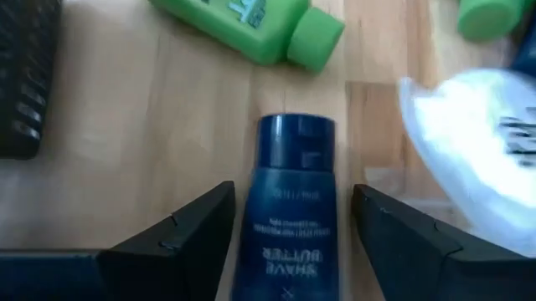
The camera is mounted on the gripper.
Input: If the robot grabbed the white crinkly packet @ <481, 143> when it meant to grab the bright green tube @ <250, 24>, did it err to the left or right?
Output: right
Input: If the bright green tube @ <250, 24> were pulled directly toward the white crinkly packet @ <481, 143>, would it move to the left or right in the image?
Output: right
